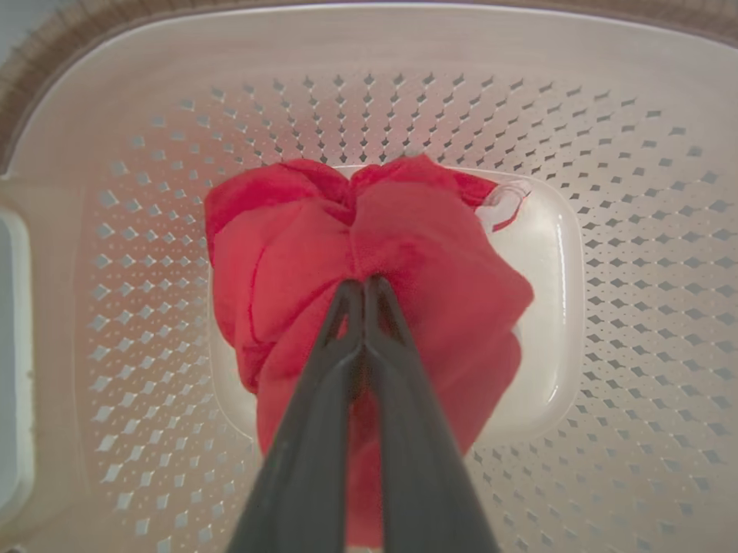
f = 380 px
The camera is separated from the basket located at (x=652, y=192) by 19.3 cm.
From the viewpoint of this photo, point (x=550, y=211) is 25.9 cm away.
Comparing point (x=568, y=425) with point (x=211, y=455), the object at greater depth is point (x=568, y=425).
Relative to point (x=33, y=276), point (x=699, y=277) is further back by 5.6 cm.
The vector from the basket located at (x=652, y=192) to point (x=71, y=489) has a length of 29.0 cm.
